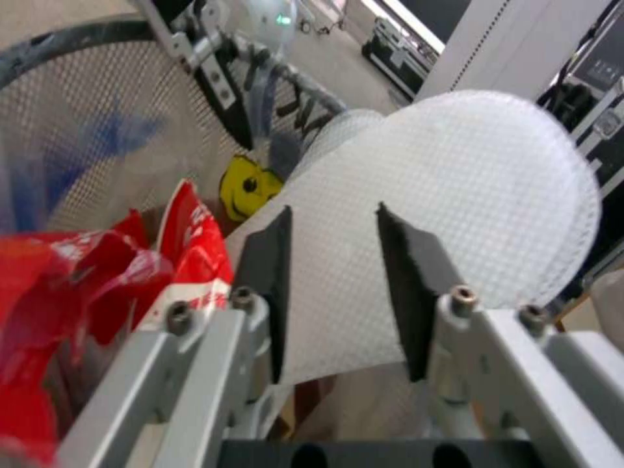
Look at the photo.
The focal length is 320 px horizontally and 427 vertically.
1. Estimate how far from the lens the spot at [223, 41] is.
About 22.1cm
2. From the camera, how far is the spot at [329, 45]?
About 240.1cm
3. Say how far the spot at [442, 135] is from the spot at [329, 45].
About 244.7cm
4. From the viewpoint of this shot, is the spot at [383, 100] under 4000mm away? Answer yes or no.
Yes
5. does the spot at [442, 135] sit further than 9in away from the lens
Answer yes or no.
No
